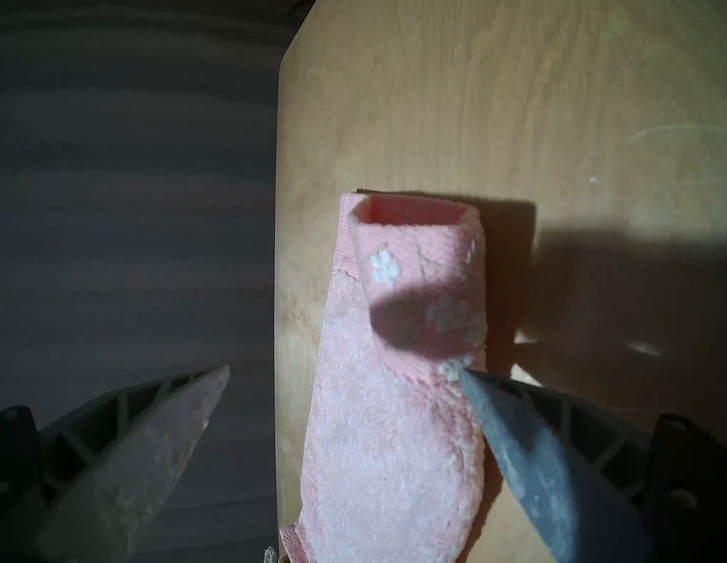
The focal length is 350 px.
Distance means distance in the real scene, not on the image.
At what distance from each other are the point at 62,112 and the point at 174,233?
0.412 meters

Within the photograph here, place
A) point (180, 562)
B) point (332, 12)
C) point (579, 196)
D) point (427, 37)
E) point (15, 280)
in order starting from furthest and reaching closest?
1. point (180, 562)
2. point (15, 280)
3. point (332, 12)
4. point (427, 37)
5. point (579, 196)

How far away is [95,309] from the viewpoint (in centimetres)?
80.0

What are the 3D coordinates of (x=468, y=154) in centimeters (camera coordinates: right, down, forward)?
(4.6, -5.5, 14.9)

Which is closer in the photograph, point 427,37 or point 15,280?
point 427,37

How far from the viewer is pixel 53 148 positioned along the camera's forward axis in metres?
0.700

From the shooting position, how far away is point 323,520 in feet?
0.919

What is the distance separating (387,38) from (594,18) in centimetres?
14.2

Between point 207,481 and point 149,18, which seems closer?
point 149,18

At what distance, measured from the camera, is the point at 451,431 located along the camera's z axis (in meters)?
0.148

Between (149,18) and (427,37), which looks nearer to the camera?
(427,37)

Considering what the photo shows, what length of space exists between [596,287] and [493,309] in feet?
0.139

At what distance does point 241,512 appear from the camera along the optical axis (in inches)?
41.44

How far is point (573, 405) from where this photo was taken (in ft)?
0.250

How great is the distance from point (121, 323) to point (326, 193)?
2.705 feet

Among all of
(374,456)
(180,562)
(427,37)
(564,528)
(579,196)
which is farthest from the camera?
(180,562)

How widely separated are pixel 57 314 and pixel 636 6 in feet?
3.622

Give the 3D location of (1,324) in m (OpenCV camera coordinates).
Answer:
(-0.921, 0.115, 0.700)

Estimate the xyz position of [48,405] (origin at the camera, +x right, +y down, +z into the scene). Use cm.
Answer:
(-84.4, 34.1, 77.5)

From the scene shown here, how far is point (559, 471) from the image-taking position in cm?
6.6

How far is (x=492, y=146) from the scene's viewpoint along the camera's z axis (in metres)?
0.136

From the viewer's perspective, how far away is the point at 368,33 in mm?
222

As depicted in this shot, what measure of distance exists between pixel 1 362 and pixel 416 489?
1115mm
